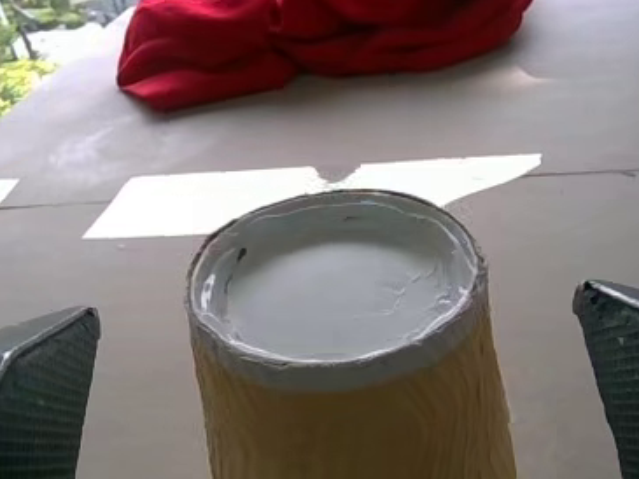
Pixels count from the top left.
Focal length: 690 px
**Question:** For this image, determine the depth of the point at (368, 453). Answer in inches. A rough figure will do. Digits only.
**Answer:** 4

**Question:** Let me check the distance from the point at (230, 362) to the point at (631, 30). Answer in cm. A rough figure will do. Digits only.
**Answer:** 41

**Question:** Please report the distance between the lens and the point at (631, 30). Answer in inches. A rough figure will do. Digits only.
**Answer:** 17

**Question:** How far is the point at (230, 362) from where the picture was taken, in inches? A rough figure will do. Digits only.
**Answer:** 4

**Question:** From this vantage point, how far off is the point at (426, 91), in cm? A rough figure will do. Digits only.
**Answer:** 40

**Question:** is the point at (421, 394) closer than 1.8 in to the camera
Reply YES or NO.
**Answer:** NO

